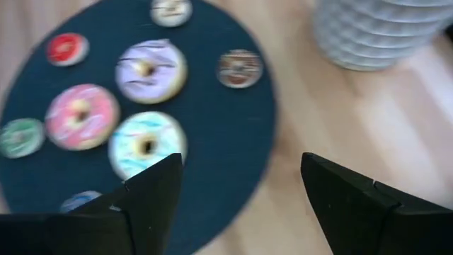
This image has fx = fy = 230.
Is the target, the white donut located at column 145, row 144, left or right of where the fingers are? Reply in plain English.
Going by the photo, left.
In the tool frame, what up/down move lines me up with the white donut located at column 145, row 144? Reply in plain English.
It's 0.057m down.
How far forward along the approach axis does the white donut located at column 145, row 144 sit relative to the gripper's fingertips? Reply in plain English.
Approximately 0.143m.
